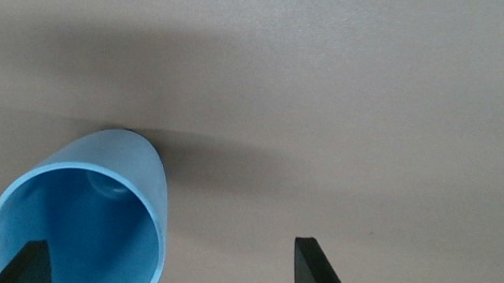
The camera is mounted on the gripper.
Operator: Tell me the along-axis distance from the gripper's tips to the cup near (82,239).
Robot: About 7.3 cm.
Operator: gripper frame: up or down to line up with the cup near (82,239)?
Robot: Down.
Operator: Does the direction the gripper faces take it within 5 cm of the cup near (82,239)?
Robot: No.
